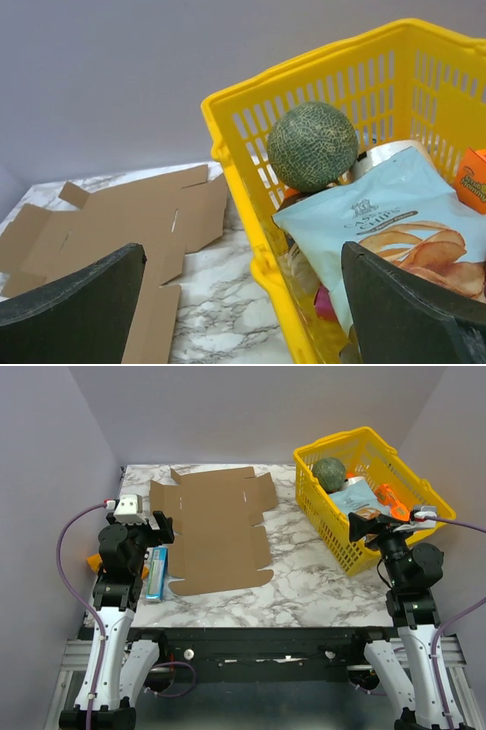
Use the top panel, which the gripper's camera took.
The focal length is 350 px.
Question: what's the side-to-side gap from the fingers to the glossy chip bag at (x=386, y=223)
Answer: Right 13.3 cm

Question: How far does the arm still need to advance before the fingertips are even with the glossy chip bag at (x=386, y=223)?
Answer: 11.8 cm

